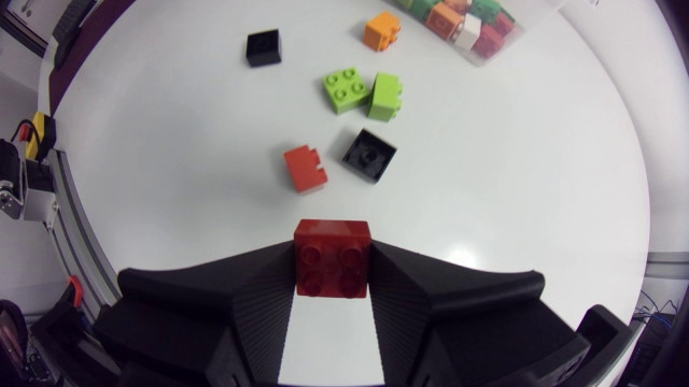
distance camera the surface at (329,160)
Answer: 8.1 in
the depth at the surface at (384,181)?
Answer: 8.0 in
camera to the surface at (376,106) distance pls
Answer: 7.3 in
how far away is the surface at (454,17) from the camera in this shot
Answer: 7.3 in
How much distance separates the camera from the surface at (366,190)?
Answer: 7.9 in
